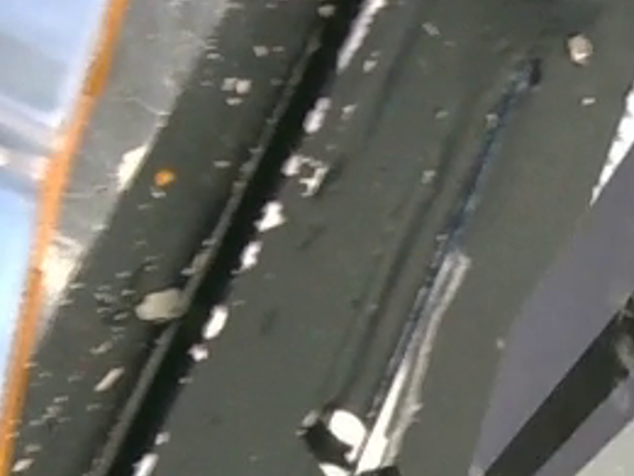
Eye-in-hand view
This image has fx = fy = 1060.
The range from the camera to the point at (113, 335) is 29 centimetres.
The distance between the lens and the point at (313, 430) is 31 centimetres.
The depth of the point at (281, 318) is 31 centimetres.
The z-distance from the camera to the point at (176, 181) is 30 centimetres.
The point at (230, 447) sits 30 centimetres from the camera.
